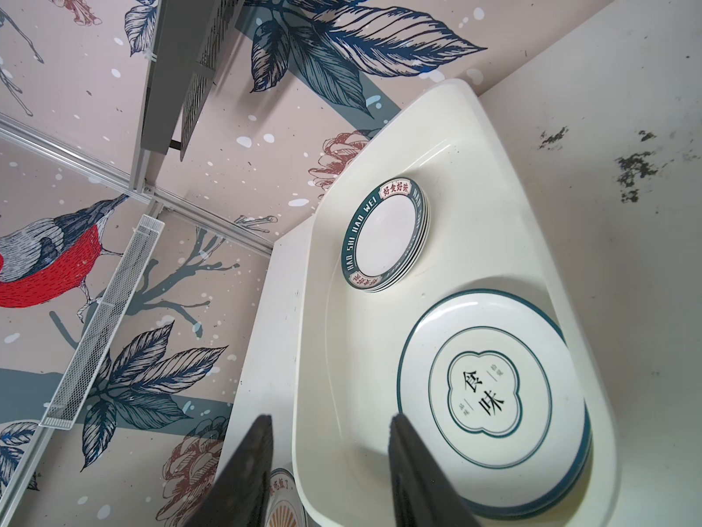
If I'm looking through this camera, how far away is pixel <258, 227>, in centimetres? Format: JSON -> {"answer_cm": 91.7}
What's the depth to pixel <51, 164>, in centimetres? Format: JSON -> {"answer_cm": 67.8}
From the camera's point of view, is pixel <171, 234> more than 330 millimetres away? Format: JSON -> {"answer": true}
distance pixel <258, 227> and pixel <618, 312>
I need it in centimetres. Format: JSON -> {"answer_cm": 84.9}
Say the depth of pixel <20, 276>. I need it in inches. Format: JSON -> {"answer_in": 23.8}
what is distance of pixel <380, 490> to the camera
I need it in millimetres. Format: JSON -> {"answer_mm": 353}
